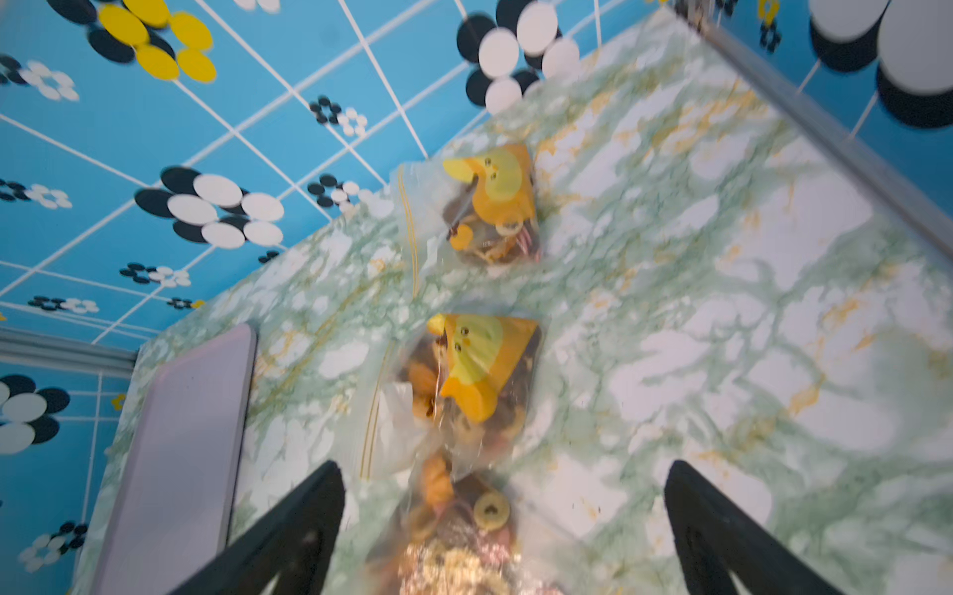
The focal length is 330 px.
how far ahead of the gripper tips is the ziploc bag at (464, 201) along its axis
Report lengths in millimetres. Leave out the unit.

313

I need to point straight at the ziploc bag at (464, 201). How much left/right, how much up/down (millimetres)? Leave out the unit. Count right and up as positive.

-37, 6

